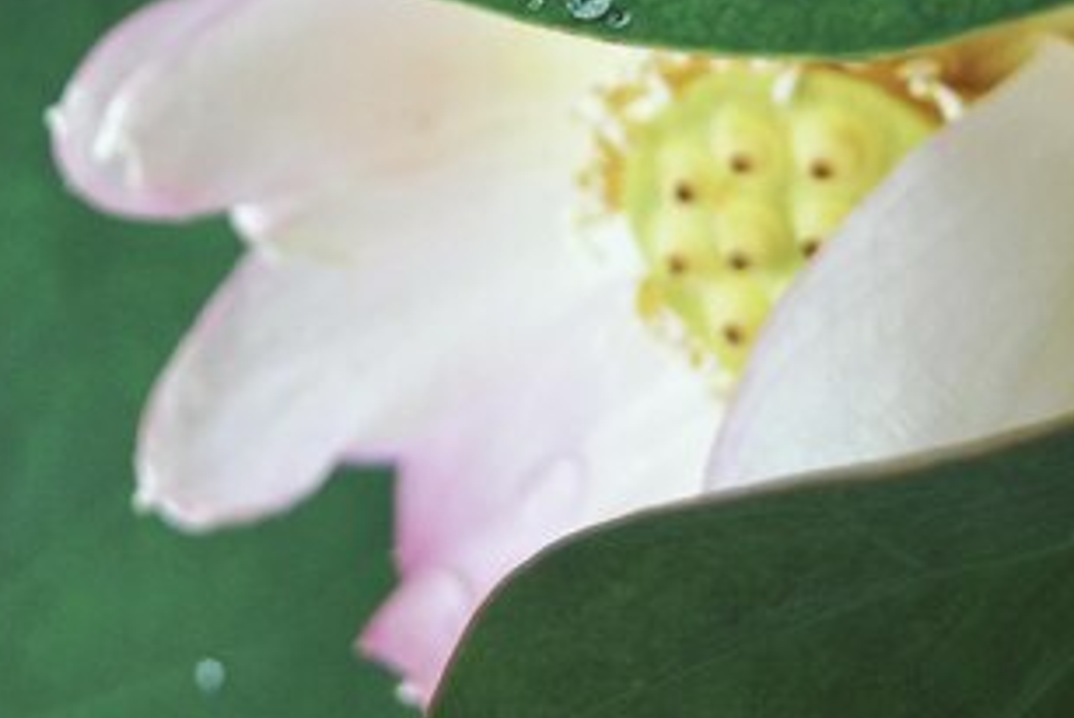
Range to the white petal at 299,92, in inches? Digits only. 18.4
